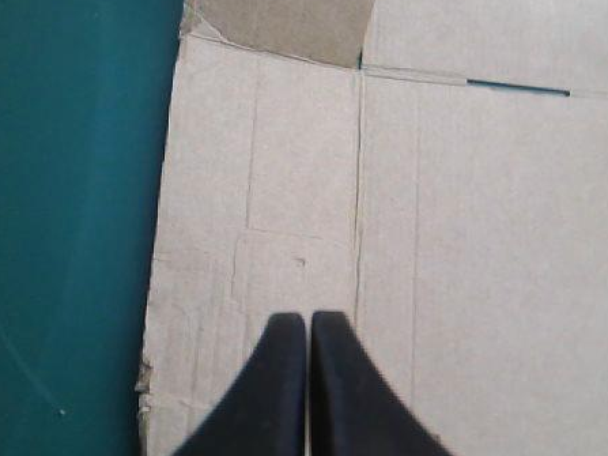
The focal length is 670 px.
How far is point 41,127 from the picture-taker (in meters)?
0.330

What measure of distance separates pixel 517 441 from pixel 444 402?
40 millimetres

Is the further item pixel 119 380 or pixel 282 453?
pixel 119 380

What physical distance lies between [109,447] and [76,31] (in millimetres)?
203

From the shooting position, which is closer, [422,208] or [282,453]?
[282,453]

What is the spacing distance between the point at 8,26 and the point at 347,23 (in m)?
0.176

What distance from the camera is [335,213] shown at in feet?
1.124

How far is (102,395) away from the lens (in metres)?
0.310

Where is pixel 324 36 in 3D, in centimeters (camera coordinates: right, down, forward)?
(1.1, -10.5, 36.1)

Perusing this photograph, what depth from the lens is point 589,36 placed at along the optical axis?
1.257 ft

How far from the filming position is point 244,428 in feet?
0.267

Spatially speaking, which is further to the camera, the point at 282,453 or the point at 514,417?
the point at 514,417

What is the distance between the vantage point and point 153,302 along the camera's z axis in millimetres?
317

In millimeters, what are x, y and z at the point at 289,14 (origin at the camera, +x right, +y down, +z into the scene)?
(-8, -117, 361)

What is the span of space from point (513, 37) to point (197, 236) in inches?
8.25

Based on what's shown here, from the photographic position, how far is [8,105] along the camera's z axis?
33.0cm

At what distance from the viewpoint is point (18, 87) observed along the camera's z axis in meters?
0.333

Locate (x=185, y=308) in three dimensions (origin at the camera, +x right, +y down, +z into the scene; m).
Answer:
(-0.056, 0.038, 0.321)

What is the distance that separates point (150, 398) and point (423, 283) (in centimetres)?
14.2

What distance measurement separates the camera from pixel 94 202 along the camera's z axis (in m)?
0.327

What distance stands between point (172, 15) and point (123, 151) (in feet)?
0.262
